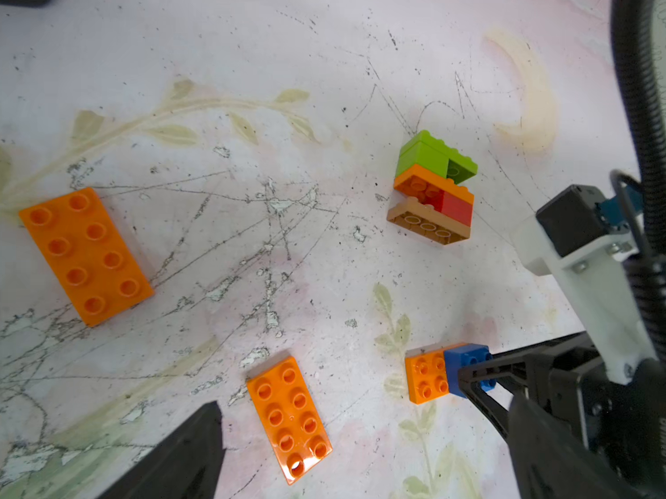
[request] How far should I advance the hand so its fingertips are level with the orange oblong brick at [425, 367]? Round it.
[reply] 11 cm.
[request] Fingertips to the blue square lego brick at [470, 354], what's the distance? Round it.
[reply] 16 cm.
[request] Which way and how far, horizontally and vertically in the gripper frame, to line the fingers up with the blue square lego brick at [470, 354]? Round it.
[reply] Right: 8 cm, down: 9 cm.
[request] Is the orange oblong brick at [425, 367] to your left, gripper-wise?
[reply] No.
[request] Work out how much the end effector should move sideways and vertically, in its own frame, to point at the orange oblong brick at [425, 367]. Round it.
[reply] Right: 5 cm, down: 10 cm.
